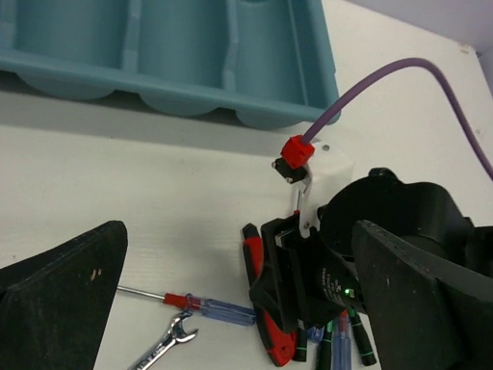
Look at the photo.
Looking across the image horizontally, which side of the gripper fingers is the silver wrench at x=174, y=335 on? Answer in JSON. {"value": "left"}
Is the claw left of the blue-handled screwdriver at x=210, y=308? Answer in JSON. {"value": false}
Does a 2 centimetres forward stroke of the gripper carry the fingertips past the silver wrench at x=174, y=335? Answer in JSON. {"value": false}
